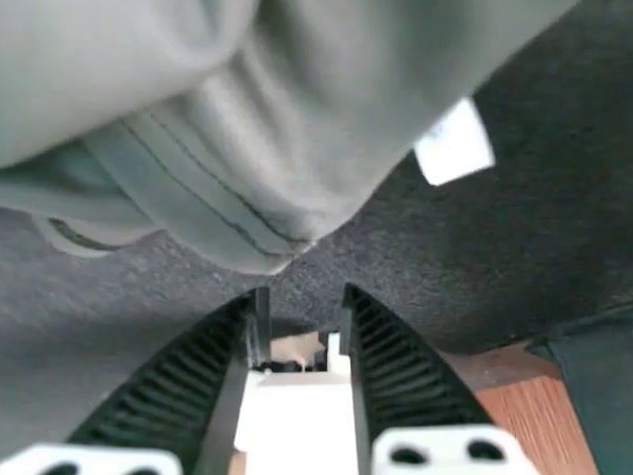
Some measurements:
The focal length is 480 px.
From the camera's point of view, which is nearer: the surface at 285,89 or the surface at 443,447?
A. the surface at 443,447 B. the surface at 285,89
Answer: A.
How far does the surface at 392,22 sit from the surface at 141,377?
A. 5.1 cm B. 9.7 cm
Answer: B.
Is the surface at 141,377 nearer to the point the photo was taken from than the surface at 514,57?
A. Yes B. No
Answer: A.
